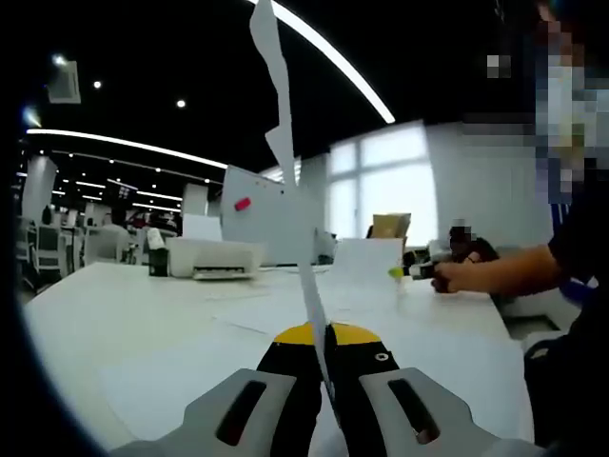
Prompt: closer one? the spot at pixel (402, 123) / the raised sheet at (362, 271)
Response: the raised sheet at (362, 271)

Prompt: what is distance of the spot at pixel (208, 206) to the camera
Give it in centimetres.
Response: 524.2 centimetres

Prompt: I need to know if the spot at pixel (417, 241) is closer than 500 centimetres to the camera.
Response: yes

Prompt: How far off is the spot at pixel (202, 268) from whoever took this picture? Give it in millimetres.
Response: 684 millimetres

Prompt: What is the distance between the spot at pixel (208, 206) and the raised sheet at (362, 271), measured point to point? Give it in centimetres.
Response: 587.0 centimetres

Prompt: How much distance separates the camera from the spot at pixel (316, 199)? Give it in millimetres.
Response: 3415 millimetres

